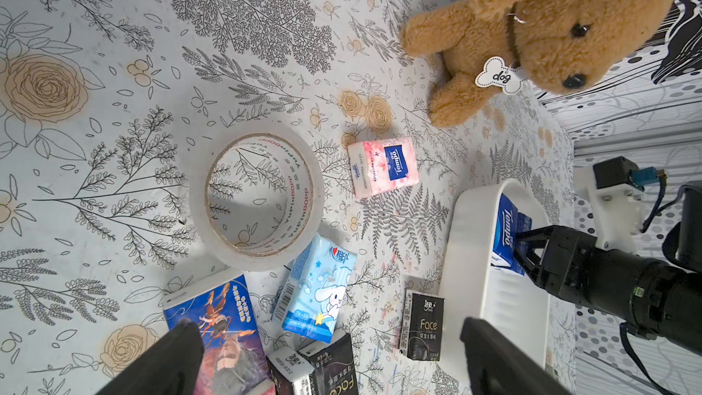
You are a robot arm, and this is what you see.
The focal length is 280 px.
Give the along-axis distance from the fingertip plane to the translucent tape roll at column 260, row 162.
16.0 cm.
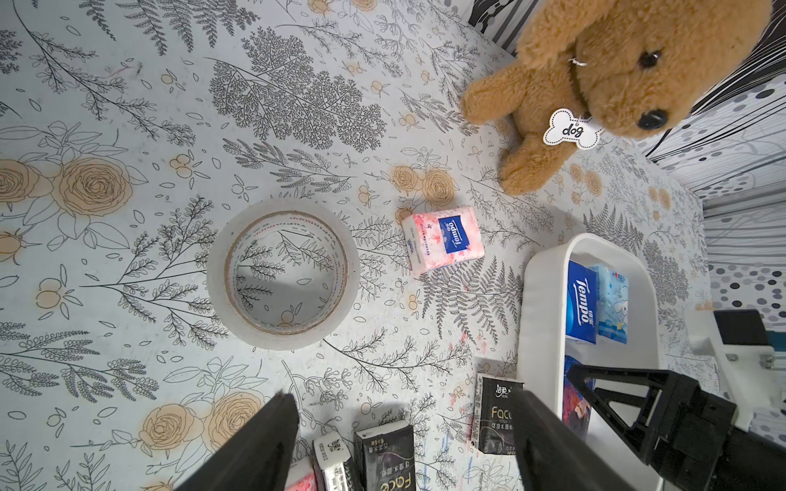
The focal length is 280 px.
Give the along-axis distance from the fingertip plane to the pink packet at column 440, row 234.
17.8 cm.
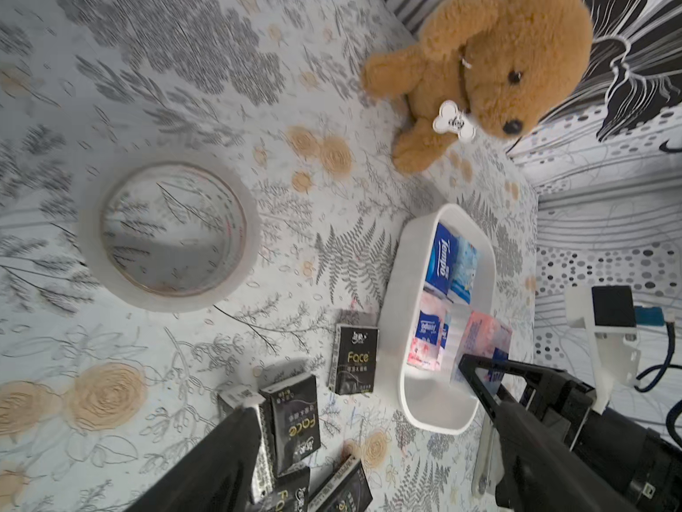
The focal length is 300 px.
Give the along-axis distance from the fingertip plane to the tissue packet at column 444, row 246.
25.7 cm.
